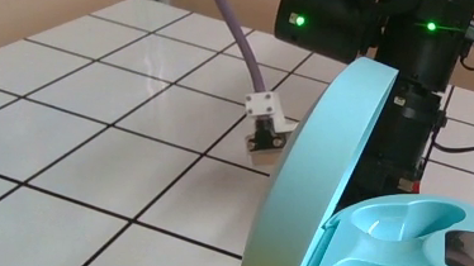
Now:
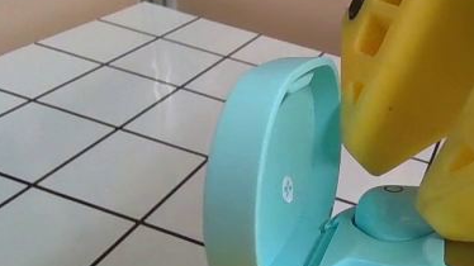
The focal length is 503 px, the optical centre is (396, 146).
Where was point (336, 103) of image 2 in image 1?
moved
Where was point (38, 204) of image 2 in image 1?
[29, 203]
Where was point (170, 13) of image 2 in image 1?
[163, 8]
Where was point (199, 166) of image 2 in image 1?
[193, 163]
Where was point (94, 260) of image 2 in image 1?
[86, 259]
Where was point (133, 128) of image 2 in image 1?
[125, 125]
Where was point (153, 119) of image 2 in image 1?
[146, 116]
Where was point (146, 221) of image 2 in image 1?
[139, 219]
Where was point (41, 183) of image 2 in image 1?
[31, 181]
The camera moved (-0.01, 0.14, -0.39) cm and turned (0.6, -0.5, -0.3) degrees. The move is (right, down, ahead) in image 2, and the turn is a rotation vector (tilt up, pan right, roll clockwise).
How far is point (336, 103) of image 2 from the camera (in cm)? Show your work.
Same point in image 1: it moved, so can't triangulate
Depth ≈ 11.6 cm
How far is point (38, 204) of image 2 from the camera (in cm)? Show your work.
Same point in image 1: (29, 203)
Lens distortion: too large to triangulate
Depth ≈ 39.2 cm
